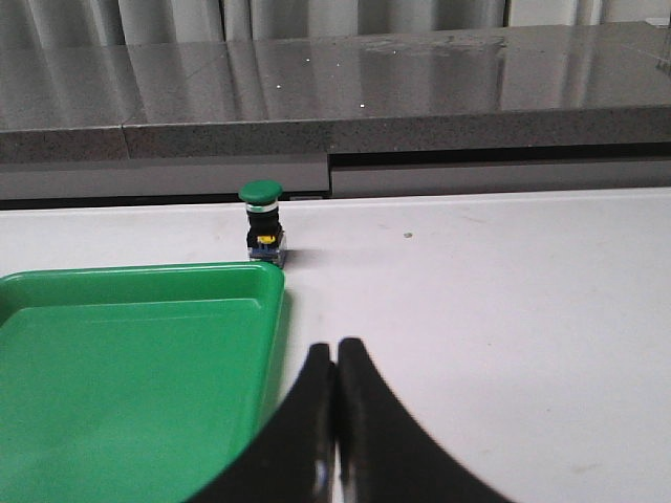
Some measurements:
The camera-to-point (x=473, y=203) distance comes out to 57.6 cm.
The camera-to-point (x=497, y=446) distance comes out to 30.0 cm.
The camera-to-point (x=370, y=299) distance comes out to 43.2 cm.
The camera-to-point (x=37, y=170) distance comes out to 61.3 cm.
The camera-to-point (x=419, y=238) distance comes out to 51.5 cm.
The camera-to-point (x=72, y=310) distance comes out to 43.9 cm.
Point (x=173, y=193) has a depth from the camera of 62.4 cm.
